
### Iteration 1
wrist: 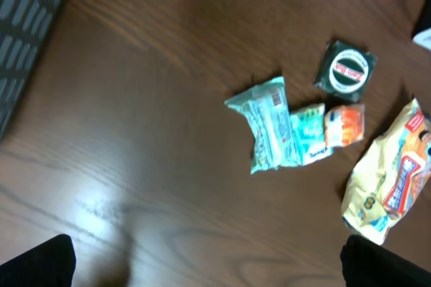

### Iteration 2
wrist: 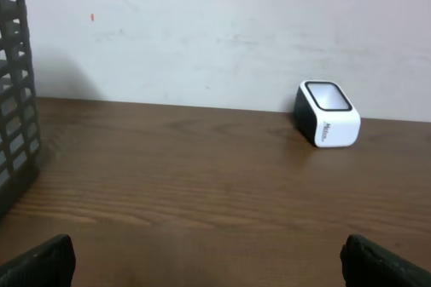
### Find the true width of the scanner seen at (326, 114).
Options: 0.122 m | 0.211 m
0.122 m

